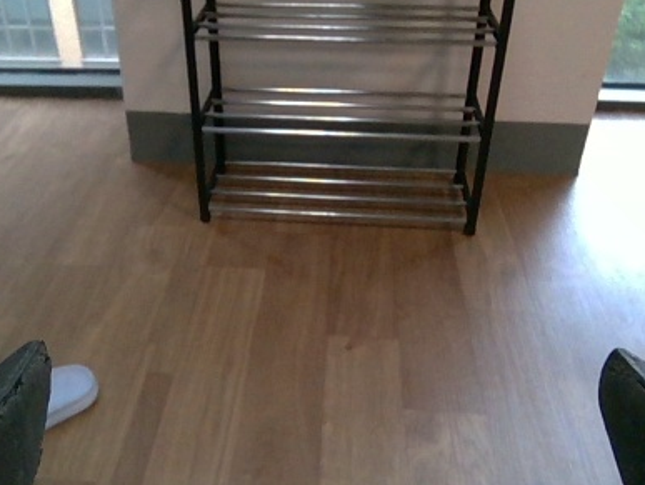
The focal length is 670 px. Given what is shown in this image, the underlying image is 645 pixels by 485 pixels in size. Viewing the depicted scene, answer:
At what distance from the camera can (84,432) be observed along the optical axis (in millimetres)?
755

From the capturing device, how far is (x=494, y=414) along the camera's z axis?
80.2 cm

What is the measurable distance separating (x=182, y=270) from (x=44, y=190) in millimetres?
382

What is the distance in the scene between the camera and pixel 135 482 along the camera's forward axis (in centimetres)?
70.9

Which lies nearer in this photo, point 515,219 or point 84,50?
point 515,219

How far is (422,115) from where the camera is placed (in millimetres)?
1263

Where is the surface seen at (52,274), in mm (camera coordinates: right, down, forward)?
(-412, 48, 987)

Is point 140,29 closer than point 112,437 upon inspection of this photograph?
No

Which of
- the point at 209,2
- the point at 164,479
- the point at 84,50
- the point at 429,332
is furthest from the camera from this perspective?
the point at 84,50

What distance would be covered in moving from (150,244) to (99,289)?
13.1 cm

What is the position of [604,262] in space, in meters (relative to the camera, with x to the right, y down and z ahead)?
(0.439, 0.030, 1.072)

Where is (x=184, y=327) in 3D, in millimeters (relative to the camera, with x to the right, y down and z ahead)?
(-190, 116, 902)

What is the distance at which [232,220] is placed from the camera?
44.50 inches

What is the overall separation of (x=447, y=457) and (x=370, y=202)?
0.554m

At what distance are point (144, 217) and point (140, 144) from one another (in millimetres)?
235

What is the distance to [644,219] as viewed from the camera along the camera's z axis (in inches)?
46.71

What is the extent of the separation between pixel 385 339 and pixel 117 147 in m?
0.756

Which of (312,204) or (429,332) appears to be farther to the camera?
(312,204)

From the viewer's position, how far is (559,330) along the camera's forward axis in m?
0.929

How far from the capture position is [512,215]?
1.182 m

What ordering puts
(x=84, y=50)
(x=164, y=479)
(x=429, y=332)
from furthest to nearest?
1. (x=84, y=50)
2. (x=429, y=332)
3. (x=164, y=479)

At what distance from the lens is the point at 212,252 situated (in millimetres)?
1051

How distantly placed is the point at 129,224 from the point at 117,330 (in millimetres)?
274
